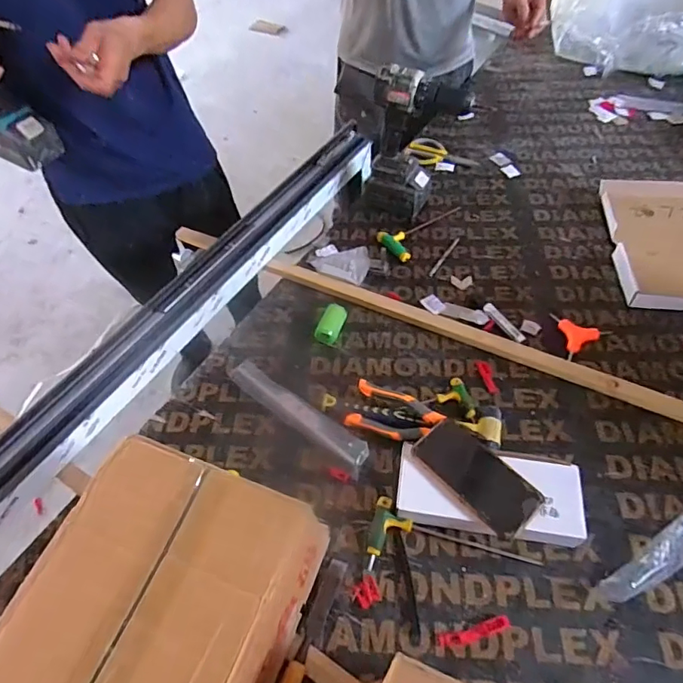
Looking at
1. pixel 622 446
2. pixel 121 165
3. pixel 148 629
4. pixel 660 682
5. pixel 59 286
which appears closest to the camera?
pixel 148 629

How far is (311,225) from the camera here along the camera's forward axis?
0.96 metres

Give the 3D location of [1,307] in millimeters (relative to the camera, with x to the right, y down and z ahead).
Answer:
(-1342, -132, 1924)

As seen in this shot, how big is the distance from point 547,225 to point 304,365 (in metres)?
0.58

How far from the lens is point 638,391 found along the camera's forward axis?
724 millimetres

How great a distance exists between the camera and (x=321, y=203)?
975 millimetres

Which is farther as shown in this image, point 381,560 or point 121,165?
point 121,165

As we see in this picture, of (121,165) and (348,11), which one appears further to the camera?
(348,11)

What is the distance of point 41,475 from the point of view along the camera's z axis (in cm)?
65.5

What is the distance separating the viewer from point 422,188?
979mm

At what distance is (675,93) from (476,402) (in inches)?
43.77

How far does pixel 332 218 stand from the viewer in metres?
0.97

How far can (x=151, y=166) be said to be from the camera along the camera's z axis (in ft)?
3.37

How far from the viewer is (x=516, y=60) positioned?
4.647 ft

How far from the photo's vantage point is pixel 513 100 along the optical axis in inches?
50.17

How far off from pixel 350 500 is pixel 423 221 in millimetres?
589

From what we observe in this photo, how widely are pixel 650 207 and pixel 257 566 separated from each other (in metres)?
1.01

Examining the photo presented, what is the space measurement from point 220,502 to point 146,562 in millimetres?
83

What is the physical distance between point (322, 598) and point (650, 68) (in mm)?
1525

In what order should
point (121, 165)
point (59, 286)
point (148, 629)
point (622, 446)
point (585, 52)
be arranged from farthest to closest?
point (59, 286), point (585, 52), point (121, 165), point (622, 446), point (148, 629)

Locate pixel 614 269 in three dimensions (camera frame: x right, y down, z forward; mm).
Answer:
(500, -132, 893)

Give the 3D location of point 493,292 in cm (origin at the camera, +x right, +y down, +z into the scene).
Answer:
(27.1, -8.8, 87.0)

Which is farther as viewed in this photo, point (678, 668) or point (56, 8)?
point (56, 8)
